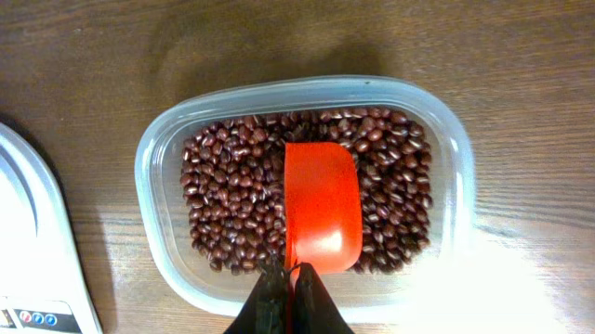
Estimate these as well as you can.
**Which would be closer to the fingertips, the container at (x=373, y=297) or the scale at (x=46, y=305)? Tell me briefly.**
the container

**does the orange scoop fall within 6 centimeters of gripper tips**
yes

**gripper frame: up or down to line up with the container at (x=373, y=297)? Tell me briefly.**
You'd move down.

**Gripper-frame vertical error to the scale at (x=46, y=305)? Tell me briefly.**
You'd move 15.0 centimeters down.

